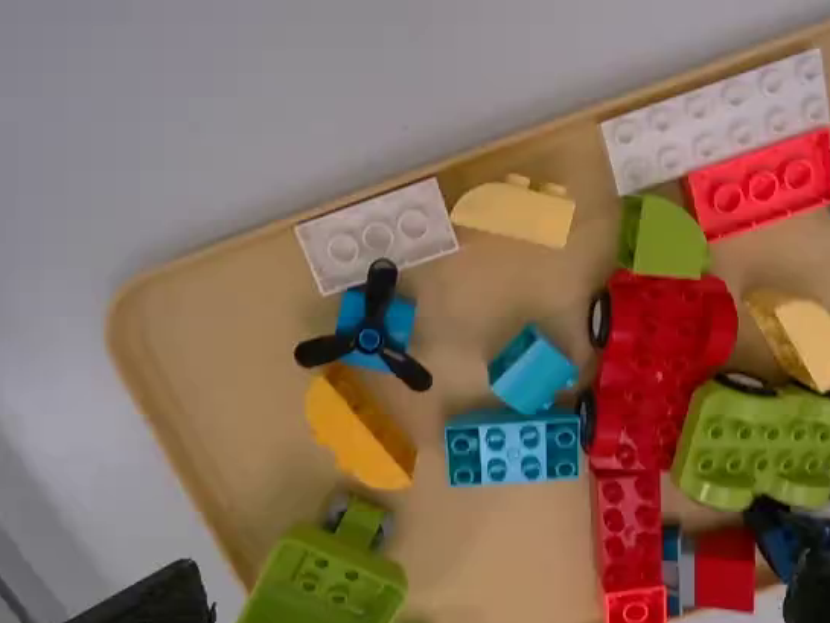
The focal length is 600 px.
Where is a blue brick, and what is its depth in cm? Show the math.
Pixel: (512, 448)
Edge pixels: (445, 450), (579, 441)
Span in the image = √((579 − 445)² + (450 − 441)²) = 134 px
Actual span ≈ 6.3 cm
Distance = focal length × actual span / span in the image = 600 × 6.3 / 134 = 28.2 cm
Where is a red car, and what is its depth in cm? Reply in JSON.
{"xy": [657, 367], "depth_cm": 26.9}
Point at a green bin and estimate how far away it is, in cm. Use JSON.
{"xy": [322, 599], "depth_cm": 30.1}
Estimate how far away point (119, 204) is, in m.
0.262
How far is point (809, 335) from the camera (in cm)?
26.0
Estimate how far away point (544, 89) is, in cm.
25.5
